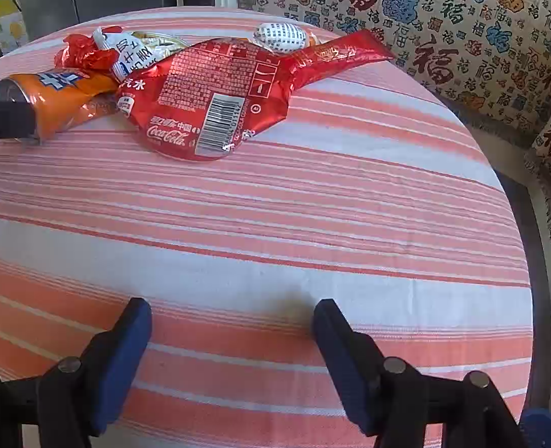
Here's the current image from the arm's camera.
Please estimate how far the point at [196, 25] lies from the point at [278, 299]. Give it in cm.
36

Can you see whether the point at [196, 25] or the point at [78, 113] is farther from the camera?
point at [196, 25]

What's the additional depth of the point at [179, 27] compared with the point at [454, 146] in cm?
9

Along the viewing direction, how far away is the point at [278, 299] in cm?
13

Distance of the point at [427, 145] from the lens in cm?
22

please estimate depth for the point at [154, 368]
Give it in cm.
10

